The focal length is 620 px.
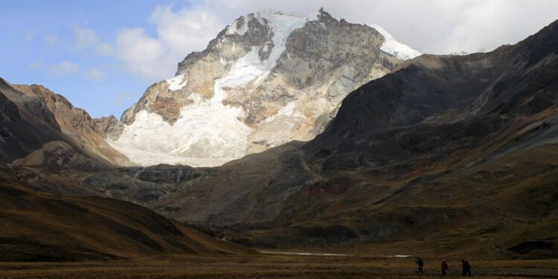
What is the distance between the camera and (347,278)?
51.5 m

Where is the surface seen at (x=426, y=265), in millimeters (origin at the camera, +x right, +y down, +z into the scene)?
(16194, 13787, 68125)

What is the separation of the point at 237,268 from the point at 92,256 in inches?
790

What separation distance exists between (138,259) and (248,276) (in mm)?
26602

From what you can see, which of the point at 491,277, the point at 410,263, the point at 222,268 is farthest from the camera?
the point at 410,263

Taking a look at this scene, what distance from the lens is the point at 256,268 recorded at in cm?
6222

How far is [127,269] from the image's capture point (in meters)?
57.3

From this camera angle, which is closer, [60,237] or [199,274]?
[199,274]

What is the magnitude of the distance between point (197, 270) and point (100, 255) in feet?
67.4

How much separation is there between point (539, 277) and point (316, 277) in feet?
58.4

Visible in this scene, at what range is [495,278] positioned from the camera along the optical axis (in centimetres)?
4812

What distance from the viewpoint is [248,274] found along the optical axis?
5381 centimetres

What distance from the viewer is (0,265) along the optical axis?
59656mm

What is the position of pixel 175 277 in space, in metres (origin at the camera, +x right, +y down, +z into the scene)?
(-8.35, 11.21, 50.34)

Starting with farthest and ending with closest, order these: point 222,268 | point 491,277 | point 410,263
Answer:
point 410,263 → point 222,268 → point 491,277

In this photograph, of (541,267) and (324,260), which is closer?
(541,267)

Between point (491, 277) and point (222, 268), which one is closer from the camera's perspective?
point (491, 277)

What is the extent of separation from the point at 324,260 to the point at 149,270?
28696mm

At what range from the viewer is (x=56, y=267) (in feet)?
200

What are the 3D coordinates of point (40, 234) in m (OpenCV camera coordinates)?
(-28.88, 11.53, 75.25)

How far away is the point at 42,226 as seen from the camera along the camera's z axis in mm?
78438

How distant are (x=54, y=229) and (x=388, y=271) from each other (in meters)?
43.5

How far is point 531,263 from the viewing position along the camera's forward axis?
6056 cm
